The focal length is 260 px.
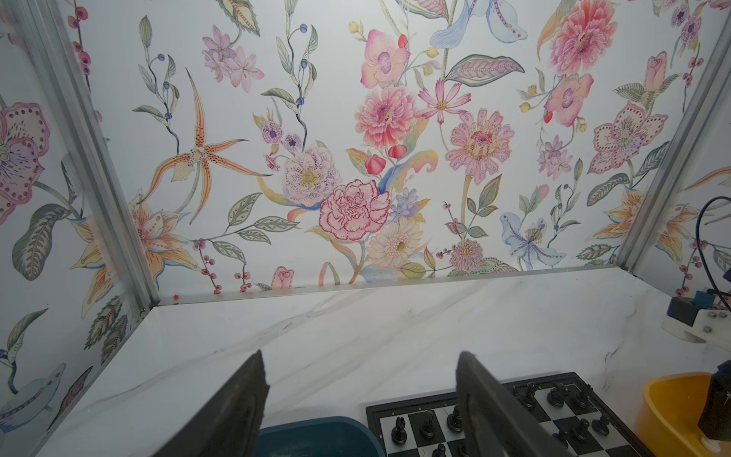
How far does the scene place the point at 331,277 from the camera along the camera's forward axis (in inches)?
24.04

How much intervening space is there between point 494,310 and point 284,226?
46.5 centimetres

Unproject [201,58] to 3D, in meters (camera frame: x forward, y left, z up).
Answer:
(0.419, 0.262, 0.249)

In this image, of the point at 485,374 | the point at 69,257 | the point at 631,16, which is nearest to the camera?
the point at 485,374

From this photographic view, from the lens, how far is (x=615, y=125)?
0.576 m

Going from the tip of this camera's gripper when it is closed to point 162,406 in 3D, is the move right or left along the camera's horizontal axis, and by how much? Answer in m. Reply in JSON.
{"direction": "left", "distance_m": 0.268}

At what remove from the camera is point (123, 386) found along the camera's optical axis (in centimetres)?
36.9

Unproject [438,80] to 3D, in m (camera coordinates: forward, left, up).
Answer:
(0.493, -0.147, 0.254)

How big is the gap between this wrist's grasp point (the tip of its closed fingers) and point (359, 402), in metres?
0.321

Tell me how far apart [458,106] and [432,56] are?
0.104m

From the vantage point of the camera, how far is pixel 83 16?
0.376 metres

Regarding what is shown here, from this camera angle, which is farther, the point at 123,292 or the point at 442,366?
the point at 123,292

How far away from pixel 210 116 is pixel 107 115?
0.158 m

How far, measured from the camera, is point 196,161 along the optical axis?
1.557 ft

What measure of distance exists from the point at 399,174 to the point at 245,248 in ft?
1.191

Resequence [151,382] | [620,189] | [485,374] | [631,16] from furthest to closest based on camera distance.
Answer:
[620,189]
[631,16]
[151,382]
[485,374]

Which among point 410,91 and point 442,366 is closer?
point 442,366

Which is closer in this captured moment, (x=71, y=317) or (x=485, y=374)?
(x=485, y=374)

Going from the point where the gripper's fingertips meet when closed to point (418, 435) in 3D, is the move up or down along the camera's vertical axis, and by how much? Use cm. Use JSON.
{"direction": "down", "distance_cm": 18.7}

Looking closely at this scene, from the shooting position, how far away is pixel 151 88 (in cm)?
42.2

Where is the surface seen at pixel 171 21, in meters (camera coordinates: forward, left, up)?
(0.395, 0.294, 0.289)

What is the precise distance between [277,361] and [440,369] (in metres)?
0.260

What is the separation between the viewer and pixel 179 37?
1.324 ft

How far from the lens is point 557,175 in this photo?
61.2 cm

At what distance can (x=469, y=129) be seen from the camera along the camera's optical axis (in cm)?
54.0

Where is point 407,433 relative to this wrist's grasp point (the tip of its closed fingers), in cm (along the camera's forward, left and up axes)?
(21.3, -5.6, -18.6)

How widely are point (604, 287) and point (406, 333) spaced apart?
49.9 cm
